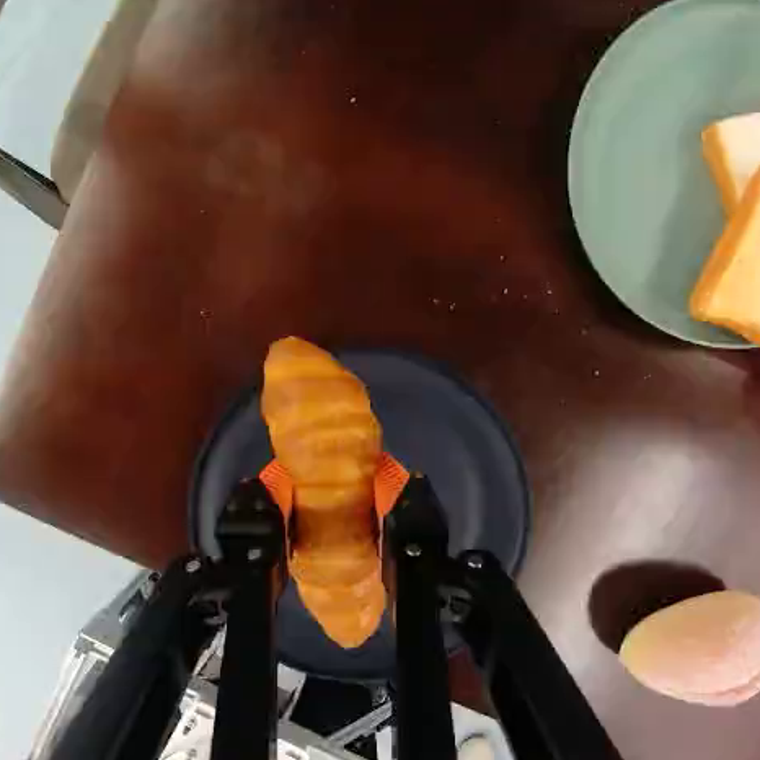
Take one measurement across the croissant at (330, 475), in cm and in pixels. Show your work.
Real span ≈ 13.1 cm
Edges: (307, 342), (360, 644)
Apparent span = √((360 − 307)² + (644 − 342)²) = 307 px
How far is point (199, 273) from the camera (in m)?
0.293
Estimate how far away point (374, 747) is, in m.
0.617
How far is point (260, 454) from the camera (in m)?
0.295
